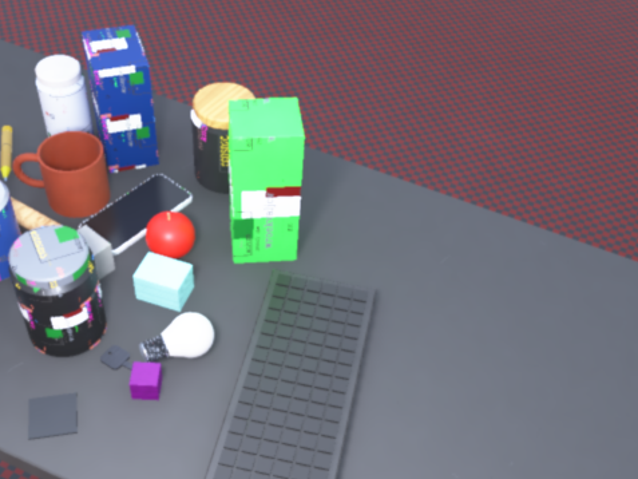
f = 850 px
Can you measure the key near column 115, row 357 to the cube near column 146, row 380?
A. 108mm B. 43mm C. 68mm D. 171mm
C.
What's the spatial distance between pixel column 143, row 157 and the jar near column 58, row 291?
A. 601mm B. 335mm
B.
From the camera, how far is the jar near column 58, row 291?
A. 426mm B. 866mm
B.
How far off is pixel column 6, row 269 from pixel column 71, row 175?
A. 137mm B. 219mm C. 352mm D. 85mm
A.
Pixel column 316, row 95 from pixel column 226, row 109, distance?
A. 1539mm B. 864mm
A.
Along the camera's viewing axis, how much farther is pixel column 143, row 157 than the cube near column 146, row 380?
A. 943mm B. 1805mm C. 257mm D. 493mm
C.
